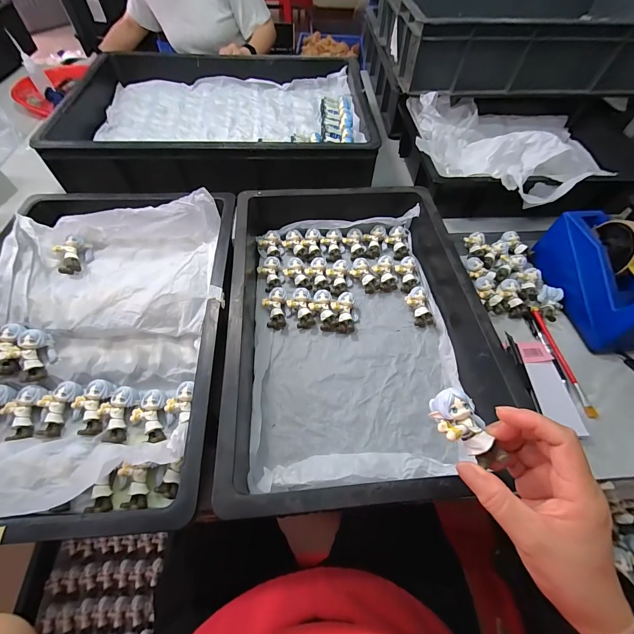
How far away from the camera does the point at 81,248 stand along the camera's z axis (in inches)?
18.09

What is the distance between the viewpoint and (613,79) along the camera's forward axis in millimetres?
633

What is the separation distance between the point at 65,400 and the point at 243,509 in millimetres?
286

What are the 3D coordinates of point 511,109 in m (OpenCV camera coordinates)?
(0.454, -0.483, 0.723)

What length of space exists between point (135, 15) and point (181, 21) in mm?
266

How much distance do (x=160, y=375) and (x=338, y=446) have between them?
0.242 m

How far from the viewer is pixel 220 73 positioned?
77.2 cm

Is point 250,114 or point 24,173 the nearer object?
point 250,114

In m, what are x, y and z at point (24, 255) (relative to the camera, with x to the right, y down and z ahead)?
(-0.411, -0.087, 0.436)

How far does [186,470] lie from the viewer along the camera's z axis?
0.900 feet

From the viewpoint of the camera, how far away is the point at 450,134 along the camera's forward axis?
0.662 m

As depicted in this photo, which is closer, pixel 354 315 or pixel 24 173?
pixel 354 315

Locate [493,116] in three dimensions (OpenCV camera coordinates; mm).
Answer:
(417, -473, 730)

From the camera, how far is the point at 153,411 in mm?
374

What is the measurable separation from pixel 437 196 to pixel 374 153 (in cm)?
14.9

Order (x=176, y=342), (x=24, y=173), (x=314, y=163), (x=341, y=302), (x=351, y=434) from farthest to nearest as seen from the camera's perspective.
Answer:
(x=24, y=173), (x=314, y=163), (x=341, y=302), (x=176, y=342), (x=351, y=434)

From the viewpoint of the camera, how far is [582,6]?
0.810 m

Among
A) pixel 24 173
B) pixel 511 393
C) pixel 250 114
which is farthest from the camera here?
pixel 24 173

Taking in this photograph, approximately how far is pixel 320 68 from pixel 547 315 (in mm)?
753

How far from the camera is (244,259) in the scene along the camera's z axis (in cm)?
41.7

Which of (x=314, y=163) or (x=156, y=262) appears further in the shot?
(x=314, y=163)

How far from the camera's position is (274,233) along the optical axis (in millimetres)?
541

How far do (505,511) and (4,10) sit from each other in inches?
62.03
